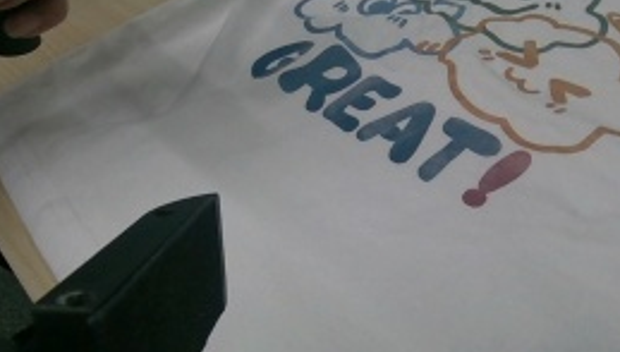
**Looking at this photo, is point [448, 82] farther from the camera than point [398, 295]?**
yes

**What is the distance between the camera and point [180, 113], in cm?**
about 28.3 cm

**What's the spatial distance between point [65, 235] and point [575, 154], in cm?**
about 22.1 cm

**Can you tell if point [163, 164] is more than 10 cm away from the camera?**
yes

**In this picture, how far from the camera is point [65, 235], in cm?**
about 24.3 cm

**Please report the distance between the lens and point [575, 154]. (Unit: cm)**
about 19.9 cm

